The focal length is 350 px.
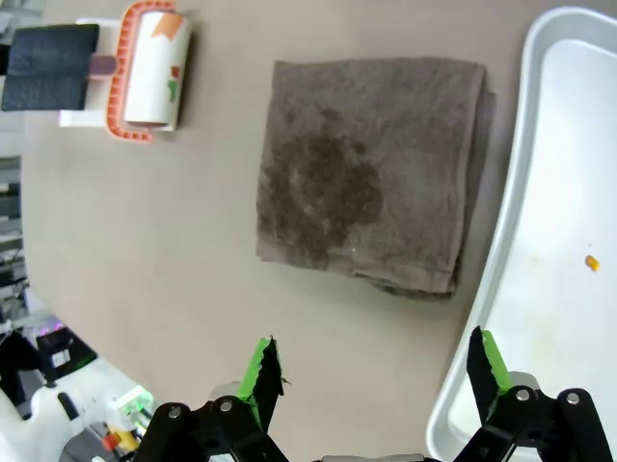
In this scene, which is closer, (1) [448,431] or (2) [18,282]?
(1) [448,431]

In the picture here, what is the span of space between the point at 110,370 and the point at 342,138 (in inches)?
25.97

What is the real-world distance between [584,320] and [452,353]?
0.10 m

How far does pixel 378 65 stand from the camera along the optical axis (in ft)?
0.69

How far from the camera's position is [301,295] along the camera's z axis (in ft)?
0.93

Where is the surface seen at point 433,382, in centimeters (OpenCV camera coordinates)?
(10.1, 10.9, 24.6)

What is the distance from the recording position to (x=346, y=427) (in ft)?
0.94

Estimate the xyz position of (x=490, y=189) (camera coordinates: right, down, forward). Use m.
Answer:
(0.124, -0.035, 0.209)

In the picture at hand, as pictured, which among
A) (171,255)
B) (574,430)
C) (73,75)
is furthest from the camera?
(171,255)

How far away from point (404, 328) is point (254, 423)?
0.619 ft

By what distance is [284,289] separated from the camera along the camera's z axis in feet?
0.95

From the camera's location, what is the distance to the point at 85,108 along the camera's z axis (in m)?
0.26

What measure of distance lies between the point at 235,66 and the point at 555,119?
0.841 feet

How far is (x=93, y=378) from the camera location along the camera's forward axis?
22.48 inches

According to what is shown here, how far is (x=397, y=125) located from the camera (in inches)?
8.49

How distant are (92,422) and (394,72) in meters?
0.74

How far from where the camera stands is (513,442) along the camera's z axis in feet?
0.22

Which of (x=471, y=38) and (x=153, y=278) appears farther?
(x=153, y=278)

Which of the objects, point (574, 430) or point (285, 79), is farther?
point (285, 79)

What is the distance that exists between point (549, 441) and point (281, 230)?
223mm

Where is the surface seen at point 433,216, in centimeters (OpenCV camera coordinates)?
(8.3, -1.6, 21.4)

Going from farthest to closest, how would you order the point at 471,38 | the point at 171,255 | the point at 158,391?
the point at 158,391, the point at 171,255, the point at 471,38

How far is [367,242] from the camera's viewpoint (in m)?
0.24
